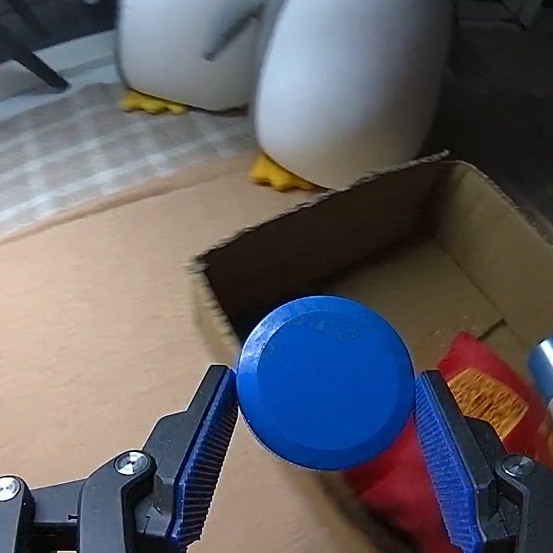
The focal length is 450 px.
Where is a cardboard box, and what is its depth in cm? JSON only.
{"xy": [425, 240], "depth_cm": 28.9}
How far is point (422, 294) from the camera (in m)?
0.264
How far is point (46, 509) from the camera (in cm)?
6.4
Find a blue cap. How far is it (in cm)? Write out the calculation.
Location: (324, 372)
Opposite edges: (236, 383), (414, 383)
Size in the image = 414 - 236 = 178 px
True size ≈ 4.8 cm
Distance = focal length × true size / size in the image = 450 × 4.8 / 178 = 12.1 cm
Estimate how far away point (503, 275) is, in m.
0.255
